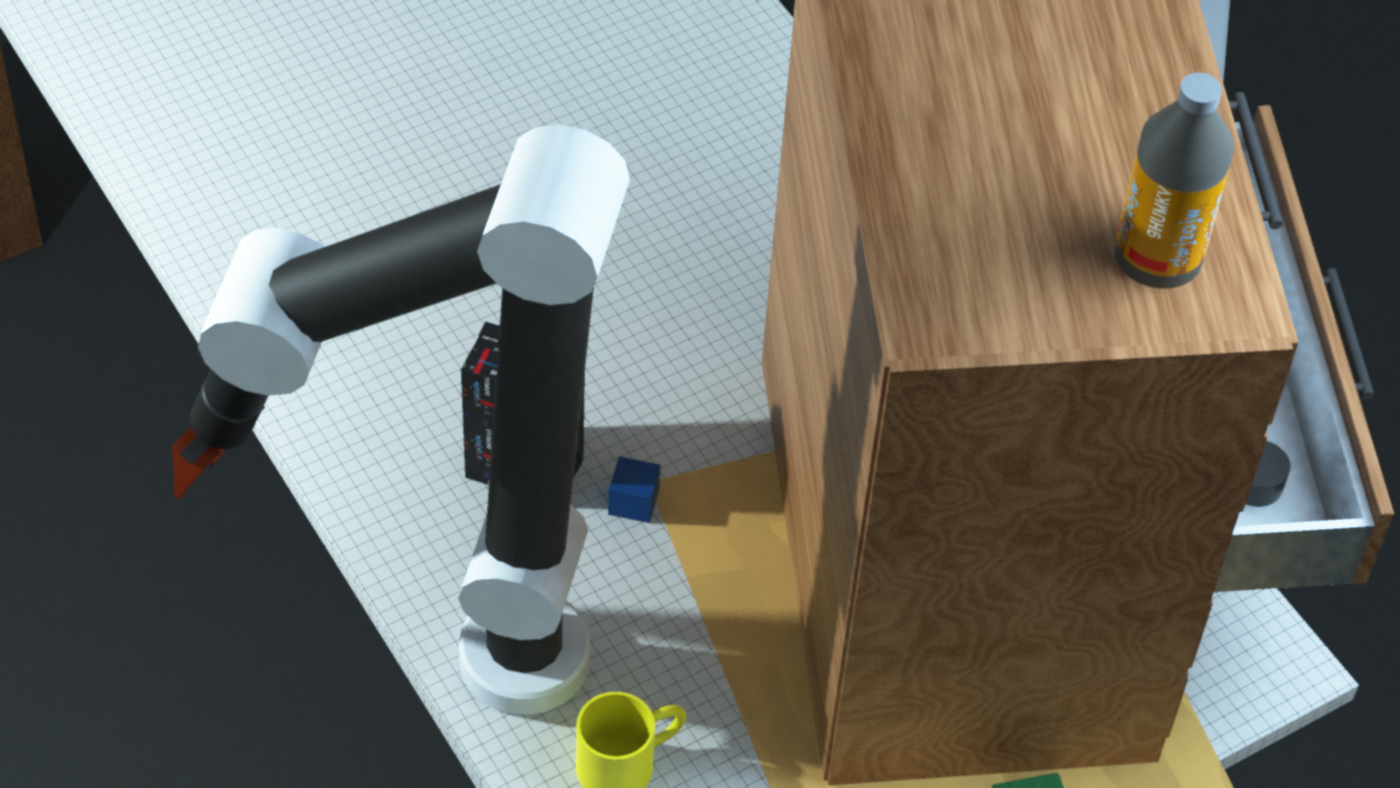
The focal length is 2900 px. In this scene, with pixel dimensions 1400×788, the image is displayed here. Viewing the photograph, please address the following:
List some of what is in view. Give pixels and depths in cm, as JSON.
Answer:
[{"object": "bottle", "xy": [1175, 187], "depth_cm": 215.2}]

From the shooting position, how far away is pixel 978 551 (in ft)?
7.837

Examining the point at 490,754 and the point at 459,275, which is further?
the point at 490,754

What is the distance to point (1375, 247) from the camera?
169.57 inches

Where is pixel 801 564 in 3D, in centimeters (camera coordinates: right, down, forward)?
(9.6, 16.1, 274.6)

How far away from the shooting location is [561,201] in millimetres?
2174

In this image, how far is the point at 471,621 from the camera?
2.725 m

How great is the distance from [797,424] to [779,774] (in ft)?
1.067

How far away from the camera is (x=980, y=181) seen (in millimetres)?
2304

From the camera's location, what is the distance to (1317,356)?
256.5cm

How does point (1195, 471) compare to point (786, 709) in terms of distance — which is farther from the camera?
point (786, 709)

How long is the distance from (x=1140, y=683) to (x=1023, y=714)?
108 millimetres

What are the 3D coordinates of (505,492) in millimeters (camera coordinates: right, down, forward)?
(-166, 84, 2474)

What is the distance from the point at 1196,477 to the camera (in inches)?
91.96

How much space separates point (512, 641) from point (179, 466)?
1.132ft

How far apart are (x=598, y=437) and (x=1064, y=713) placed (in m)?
0.574

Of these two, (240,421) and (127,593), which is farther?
(127,593)

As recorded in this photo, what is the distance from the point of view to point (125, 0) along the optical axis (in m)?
3.250
